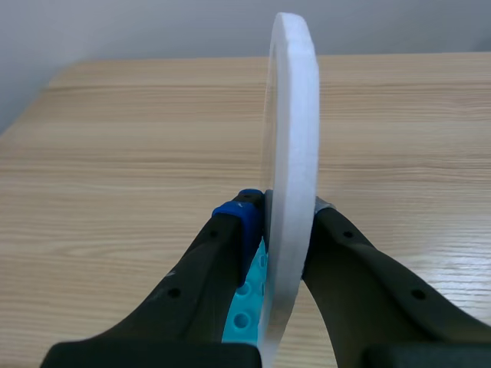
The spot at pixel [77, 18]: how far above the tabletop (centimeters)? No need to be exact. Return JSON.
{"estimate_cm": 6}
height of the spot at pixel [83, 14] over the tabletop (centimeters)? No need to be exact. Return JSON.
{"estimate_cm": 6}
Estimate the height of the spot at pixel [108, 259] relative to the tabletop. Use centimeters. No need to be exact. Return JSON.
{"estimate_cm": 0}
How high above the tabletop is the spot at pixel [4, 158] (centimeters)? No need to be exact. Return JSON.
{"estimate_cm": 0}
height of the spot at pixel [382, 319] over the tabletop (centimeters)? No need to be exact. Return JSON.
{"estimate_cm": 15}
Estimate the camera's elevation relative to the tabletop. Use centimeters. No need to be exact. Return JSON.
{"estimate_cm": 22}
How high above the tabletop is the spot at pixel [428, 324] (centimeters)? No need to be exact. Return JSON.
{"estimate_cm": 16}
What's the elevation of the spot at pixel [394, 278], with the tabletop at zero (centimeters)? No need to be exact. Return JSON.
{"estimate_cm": 15}
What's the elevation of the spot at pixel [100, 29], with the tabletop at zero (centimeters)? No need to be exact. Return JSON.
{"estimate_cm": 4}
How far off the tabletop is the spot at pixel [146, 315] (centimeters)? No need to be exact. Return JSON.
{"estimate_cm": 16}
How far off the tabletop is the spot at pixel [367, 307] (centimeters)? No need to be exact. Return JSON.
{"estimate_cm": 14}
